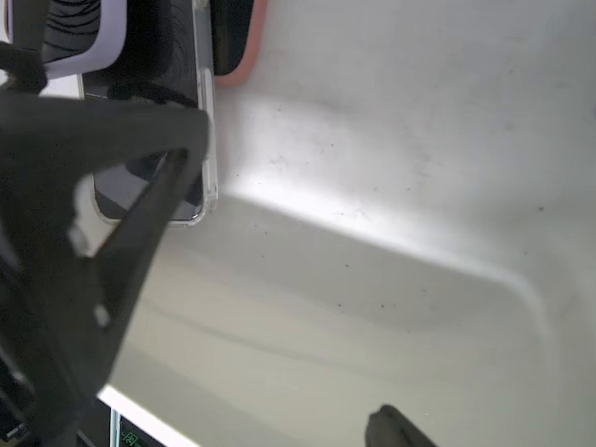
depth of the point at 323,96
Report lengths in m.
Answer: 0.152 m
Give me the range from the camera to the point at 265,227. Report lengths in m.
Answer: 0.169 m
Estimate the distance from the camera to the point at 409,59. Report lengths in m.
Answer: 0.143 m
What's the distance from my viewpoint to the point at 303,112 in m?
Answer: 0.155 m
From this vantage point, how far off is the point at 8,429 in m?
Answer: 0.244 m
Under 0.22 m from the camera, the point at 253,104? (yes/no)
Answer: yes
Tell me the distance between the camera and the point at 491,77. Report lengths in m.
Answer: 0.139 m
